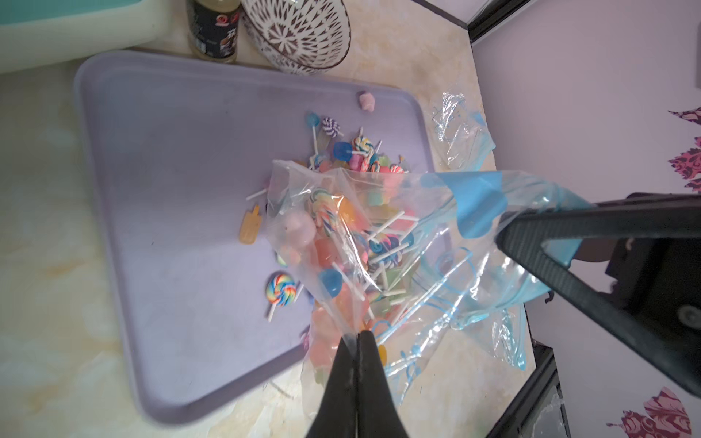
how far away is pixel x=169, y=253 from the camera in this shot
193 millimetres.
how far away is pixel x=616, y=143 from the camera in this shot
450 millimetres.
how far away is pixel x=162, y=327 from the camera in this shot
186 millimetres.
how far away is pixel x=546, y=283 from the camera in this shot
108 millimetres.
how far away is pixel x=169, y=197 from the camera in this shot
198 millimetres.
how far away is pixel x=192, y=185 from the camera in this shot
208 millimetres.
